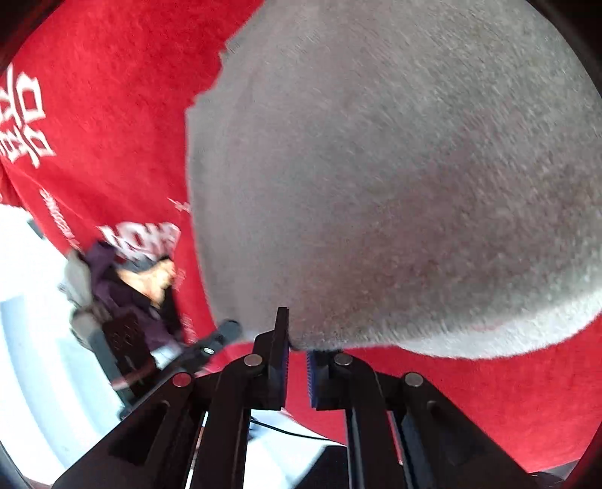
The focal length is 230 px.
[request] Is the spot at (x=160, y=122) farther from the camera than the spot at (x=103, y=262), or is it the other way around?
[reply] spot at (x=103, y=262)
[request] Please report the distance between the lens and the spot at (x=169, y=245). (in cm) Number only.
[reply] 72.4
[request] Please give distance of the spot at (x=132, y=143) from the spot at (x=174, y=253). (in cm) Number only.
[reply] 49.5
